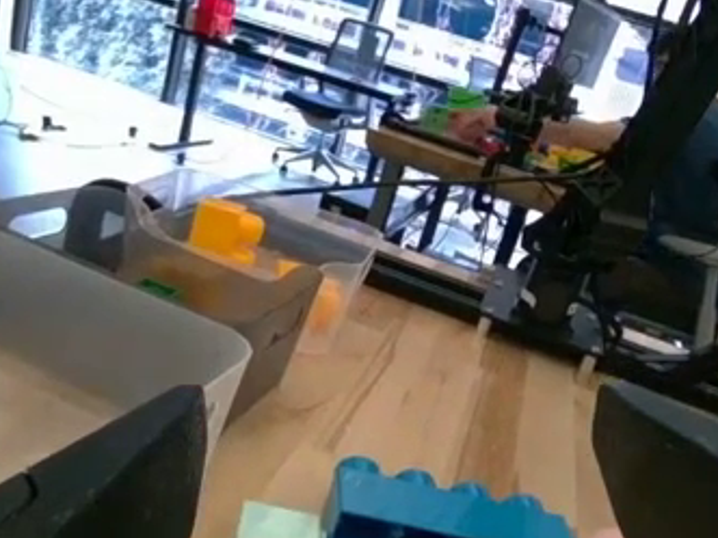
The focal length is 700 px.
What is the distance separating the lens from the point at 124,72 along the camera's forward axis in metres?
4.891

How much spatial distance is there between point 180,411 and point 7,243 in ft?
1.141

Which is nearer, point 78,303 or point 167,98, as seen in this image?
point 78,303

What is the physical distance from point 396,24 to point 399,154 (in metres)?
2.689

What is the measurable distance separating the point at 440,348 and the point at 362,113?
12.773 ft

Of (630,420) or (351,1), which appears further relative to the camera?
(351,1)

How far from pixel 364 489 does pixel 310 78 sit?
4.417 metres

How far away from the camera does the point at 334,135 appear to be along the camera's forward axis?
4543mm

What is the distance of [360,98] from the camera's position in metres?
4.435

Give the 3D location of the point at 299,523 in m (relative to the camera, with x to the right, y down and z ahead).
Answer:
(-0.029, 0.124, 0.336)

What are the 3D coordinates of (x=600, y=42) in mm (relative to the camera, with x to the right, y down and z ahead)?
(989, -930, 2914)

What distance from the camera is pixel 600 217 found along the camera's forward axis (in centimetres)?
64.9

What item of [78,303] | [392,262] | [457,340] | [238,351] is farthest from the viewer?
[392,262]

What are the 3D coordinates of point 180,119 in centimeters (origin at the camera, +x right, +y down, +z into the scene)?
(-122.1, -101.7, 480.5)

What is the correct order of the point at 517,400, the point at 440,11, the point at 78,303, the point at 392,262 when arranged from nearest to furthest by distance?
the point at 78,303 < the point at 517,400 < the point at 392,262 < the point at 440,11

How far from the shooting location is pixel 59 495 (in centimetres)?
6.7

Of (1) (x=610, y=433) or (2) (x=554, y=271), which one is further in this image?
(2) (x=554, y=271)

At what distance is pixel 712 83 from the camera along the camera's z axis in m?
0.589

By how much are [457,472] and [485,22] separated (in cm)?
434.1

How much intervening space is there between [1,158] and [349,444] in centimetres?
379.6

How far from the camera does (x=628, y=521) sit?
0.314 feet

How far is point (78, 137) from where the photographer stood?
14.537ft

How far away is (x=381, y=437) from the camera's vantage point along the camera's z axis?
0.466 m
